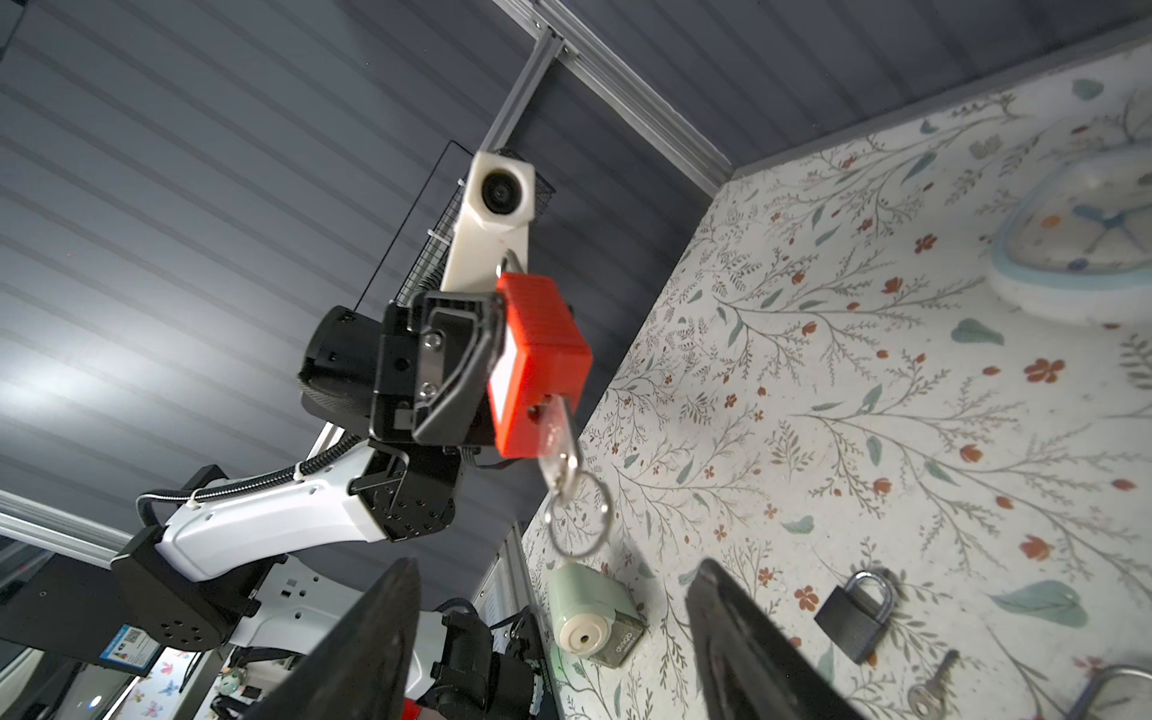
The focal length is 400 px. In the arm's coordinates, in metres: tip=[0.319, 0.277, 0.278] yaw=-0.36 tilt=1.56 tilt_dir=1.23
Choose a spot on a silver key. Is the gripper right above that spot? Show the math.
Silver key: pixel (558, 445)
Spot straight below the gripper: below the image
Error right in the image ≈ 0.017 m
Error up in the image ≈ 0.023 m
Image right, in the arm's axes = (cos(yaw), sin(yaw)) = (cos(-0.36), sin(-0.36)) = (0.936, -0.352)
Image up, in the arm's axes = (-sin(yaw), cos(yaw)) = (0.352, 0.936)
Move = error right × image right + error up × image up = 0.017 × (0.936, -0.352) + 0.023 × (0.352, 0.936) = (0.024, 0.016) m
Target = tip + move = (0.319, 0.277) + (0.024, 0.016) = (0.343, 0.293) m
Length of the move = √(0.024² + 0.016²) = 0.029 m
Lined up (within 0.02 m)? 0.029 ≥ 0.02, so no
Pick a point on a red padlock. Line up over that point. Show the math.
Red padlock: pixel (539, 361)
Spot straight below the gripper: below the image
Error right in the image ≈ 0.028 m
Error up in the image ≈ 0.033 m
Image right, in the arm's axes = (cos(yaw), sin(yaw)) = (cos(-0.36), sin(-0.36)) = (0.936, -0.352)
Image up, in the arm's axes = (-sin(yaw), cos(yaw)) = (0.352, 0.936)
Move = error right × image right + error up × image up = 0.028 × (0.936, -0.352) + 0.033 × (0.352, 0.936) = (0.038, 0.021) m
Target = tip + move = (0.319, 0.277) + (0.038, 0.021) = (0.357, 0.298) m
Length of the move = √(0.038² + 0.021²) = 0.043 m
Lined up before moving (within 0.02 m)? 0.043 ≥ 0.02, so no
